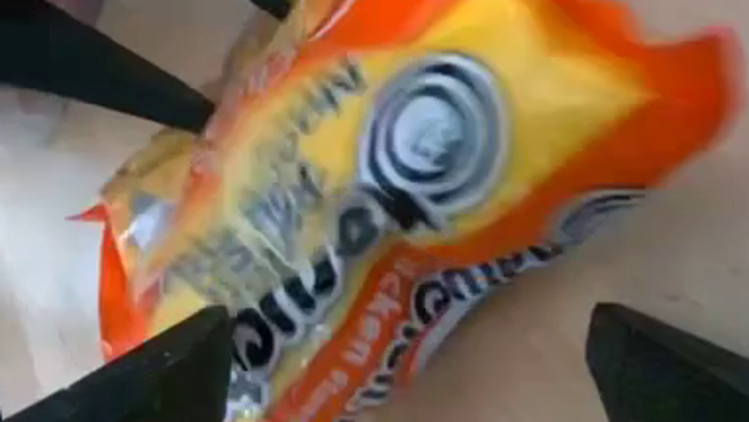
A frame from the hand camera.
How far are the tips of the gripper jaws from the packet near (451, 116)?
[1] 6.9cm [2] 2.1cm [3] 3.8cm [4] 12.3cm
[3] 3.8cm
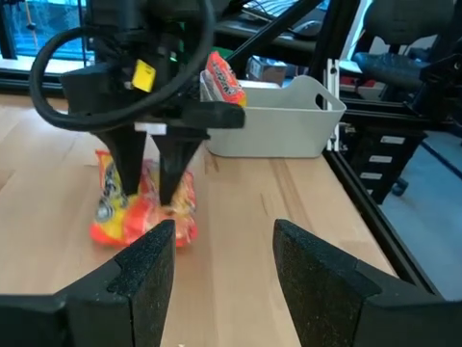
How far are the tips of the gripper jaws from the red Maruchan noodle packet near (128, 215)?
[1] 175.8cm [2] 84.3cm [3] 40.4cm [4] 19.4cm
[4] 19.4cm
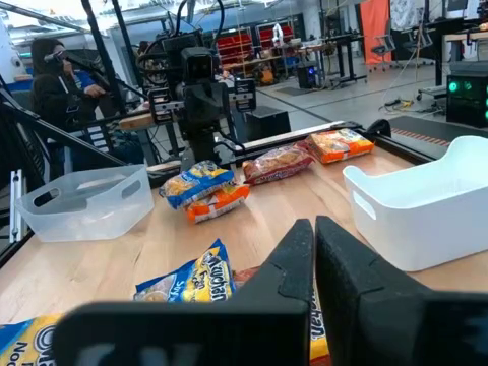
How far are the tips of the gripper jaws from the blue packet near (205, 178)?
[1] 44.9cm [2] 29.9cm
[1] 44.9cm
